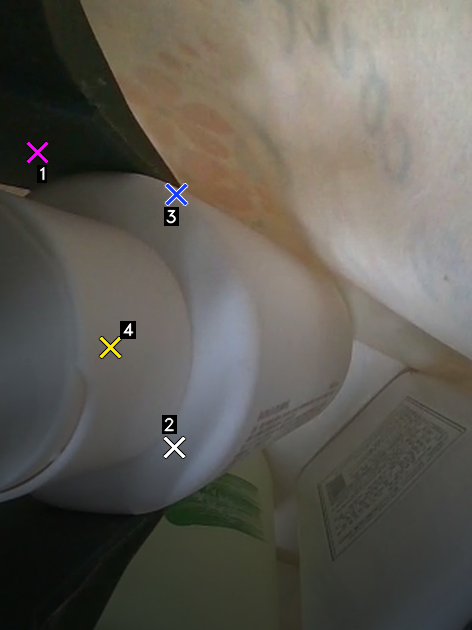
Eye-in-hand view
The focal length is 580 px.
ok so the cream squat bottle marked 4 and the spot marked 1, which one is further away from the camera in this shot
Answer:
The spot marked 1.
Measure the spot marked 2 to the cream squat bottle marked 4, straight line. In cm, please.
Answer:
2.8cm.
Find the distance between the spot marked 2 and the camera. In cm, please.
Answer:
9.9cm.
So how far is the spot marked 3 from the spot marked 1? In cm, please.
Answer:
2.9cm.
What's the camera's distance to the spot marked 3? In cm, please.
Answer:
10.6cm.
